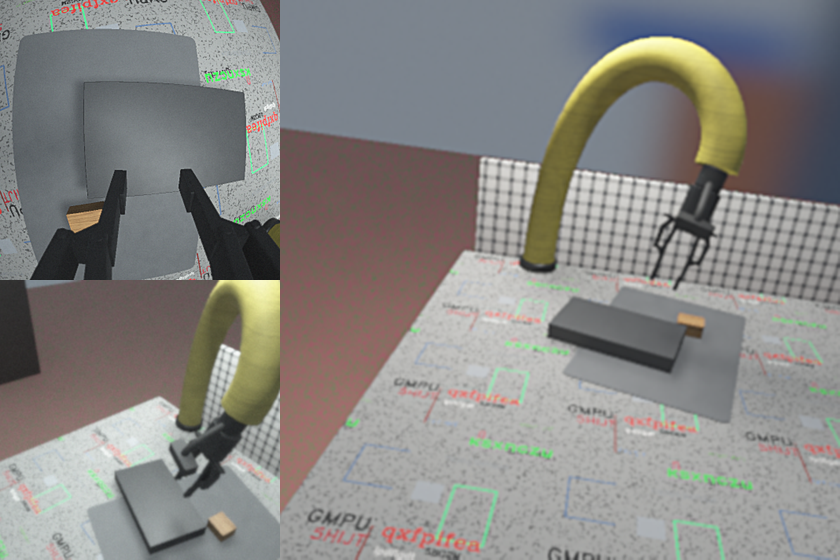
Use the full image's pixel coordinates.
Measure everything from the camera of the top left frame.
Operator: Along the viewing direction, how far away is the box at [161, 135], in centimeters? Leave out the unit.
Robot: 21.1
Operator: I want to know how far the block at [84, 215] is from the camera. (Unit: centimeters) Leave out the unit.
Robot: 20.0
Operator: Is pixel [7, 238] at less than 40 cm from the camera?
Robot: Yes
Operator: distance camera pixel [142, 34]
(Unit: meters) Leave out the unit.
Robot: 0.233
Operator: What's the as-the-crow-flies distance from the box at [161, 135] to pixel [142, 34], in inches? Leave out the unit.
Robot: 6.0
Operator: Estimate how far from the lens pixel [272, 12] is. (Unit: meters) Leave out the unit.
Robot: 1.218
